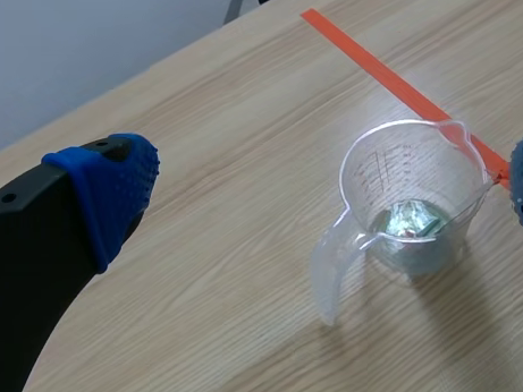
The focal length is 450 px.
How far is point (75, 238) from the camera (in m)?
0.087
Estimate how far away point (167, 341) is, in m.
0.350
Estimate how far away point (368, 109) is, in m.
0.452
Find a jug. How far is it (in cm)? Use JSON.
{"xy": [416, 181], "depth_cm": 35.9}
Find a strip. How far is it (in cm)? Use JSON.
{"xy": [414, 100], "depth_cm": 44.4}
